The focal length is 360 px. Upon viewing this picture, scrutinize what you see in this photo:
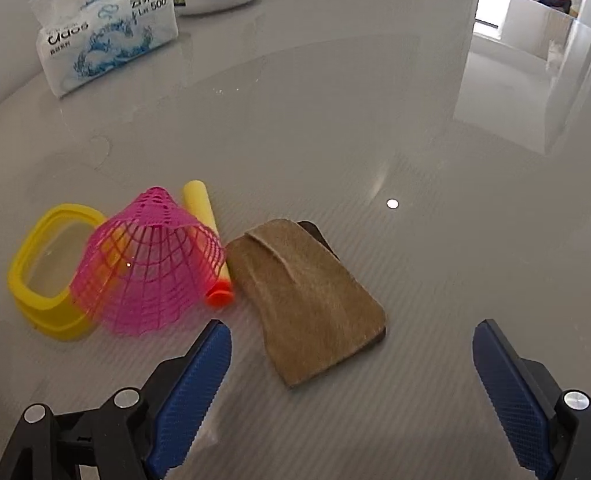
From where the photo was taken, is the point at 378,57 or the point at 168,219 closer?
the point at 168,219

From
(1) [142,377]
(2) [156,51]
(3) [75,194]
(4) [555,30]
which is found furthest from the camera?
(4) [555,30]

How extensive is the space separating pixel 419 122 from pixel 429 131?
1.1 cm

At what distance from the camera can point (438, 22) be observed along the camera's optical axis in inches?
14.13

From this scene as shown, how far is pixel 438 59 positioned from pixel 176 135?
0.786 ft

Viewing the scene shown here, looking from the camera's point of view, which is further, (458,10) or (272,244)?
(458,10)

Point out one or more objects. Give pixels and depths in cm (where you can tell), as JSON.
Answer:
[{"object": "tissue pack", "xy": [104, 31], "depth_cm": 28.9}, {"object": "pink mesh cone", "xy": [150, 268]}]

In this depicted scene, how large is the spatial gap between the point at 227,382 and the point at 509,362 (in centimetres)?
9.8

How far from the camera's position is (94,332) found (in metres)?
0.14

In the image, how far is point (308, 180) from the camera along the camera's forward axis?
189 mm

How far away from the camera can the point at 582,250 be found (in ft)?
0.47

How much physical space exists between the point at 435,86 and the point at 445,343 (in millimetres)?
210

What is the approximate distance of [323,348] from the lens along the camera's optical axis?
0.12m

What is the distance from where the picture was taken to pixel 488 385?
9.0 centimetres

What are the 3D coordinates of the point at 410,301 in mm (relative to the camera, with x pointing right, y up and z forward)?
(47, -26, 140)

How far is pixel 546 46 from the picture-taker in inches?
13.09

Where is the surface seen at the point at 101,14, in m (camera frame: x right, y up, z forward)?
(-0.218, 0.234, 0.281)

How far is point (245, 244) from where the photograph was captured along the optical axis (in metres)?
0.15
